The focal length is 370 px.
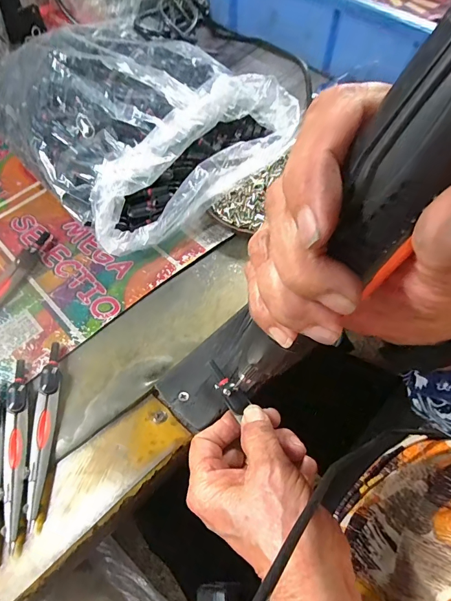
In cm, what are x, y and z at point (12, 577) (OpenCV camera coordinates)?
(-12.8, 16.6, 18.4)

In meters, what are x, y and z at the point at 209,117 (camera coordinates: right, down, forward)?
(-0.018, -0.161, 0.371)

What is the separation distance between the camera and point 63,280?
32.1 centimetres

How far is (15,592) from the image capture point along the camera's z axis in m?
0.179

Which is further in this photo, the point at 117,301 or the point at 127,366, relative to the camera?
the point at 117,301

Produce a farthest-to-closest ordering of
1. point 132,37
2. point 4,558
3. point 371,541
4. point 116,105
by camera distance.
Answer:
1. point 132,37
2. point 116,105
3. point 371,541
4. point 4,558

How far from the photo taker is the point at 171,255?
0.337 metres

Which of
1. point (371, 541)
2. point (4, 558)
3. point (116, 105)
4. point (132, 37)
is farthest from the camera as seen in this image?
point (132, 37)

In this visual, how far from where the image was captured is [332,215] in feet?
0.386

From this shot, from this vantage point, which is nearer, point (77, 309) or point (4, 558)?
point (4, 558)

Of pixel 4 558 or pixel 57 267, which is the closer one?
pixel 4 558

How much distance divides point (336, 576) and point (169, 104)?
0.400 meters

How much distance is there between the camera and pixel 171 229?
1.108 feet

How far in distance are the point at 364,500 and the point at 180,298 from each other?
24.1cm

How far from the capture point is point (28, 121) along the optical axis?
1.183ft

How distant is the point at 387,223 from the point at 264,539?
0.147 meters

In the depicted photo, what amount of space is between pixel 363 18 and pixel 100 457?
48.6cm

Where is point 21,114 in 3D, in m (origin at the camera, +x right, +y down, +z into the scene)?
(-0.195, -0.170, 0.365)

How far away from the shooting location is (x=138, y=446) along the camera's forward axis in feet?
0.771

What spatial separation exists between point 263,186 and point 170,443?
243 mm

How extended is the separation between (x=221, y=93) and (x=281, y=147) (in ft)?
0.241

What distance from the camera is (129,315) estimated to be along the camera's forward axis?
298 millimetres

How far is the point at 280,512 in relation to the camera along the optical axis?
0.169 metres
